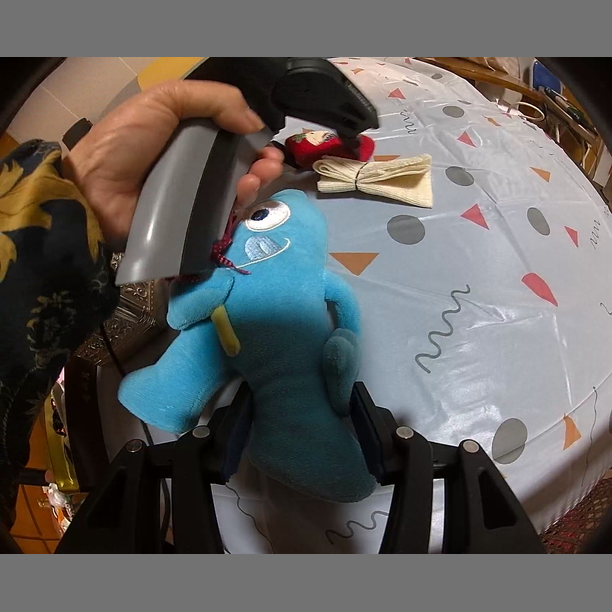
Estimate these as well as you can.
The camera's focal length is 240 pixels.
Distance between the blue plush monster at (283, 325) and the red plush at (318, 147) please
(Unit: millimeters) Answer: ~186 mm
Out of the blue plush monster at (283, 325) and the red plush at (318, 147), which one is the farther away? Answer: the red plush
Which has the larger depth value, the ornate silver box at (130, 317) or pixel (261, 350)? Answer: the ornate silver box at (130, 317)
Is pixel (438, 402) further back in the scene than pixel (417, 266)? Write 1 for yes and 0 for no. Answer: 0
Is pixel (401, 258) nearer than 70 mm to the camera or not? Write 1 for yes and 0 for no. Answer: 0
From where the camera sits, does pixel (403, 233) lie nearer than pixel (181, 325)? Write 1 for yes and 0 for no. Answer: 0
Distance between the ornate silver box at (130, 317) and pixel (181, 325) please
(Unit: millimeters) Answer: ~100 mm
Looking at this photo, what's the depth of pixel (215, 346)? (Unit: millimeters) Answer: ~110 mm
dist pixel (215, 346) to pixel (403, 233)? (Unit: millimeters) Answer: ~153 mm
